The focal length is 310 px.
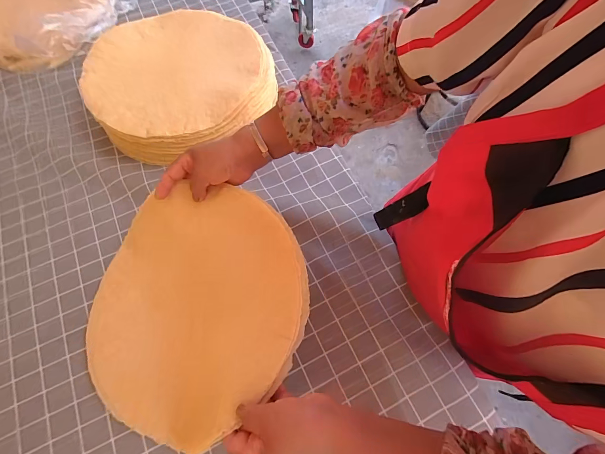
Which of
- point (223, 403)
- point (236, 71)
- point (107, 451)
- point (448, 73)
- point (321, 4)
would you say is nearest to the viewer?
point (448, 73)

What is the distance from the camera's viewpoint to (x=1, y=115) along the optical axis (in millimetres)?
674

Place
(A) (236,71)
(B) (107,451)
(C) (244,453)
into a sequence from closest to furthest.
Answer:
(C) (244,453) < (B) (107,451) < (A) (236,71)

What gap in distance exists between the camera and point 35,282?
53.2cm

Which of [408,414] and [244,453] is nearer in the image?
[244,453]

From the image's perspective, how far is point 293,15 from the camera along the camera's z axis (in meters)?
1.775

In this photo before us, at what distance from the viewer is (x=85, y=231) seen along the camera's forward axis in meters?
0.567

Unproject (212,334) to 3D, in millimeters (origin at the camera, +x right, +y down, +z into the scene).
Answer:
(-120, 144, 411)

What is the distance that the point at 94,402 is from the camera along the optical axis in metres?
0.454

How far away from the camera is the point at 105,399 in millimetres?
453

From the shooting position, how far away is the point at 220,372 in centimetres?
38.1

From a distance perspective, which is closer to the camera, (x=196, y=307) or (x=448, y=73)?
(x=448, y=73)

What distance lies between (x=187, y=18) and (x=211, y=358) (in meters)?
0.711

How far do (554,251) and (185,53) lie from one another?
0.732 metres

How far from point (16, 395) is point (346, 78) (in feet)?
2.124

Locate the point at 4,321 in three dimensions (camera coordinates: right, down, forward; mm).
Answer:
(-489, 156, 509)

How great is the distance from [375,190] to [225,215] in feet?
3.704

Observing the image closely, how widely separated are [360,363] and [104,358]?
0.390 metres

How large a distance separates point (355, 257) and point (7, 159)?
731mm

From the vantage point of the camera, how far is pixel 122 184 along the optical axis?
23.22 inches

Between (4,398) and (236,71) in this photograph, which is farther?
(236,71)

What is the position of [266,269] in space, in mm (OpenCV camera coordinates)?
(-47, 55, 403)

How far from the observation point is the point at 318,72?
0.359 m
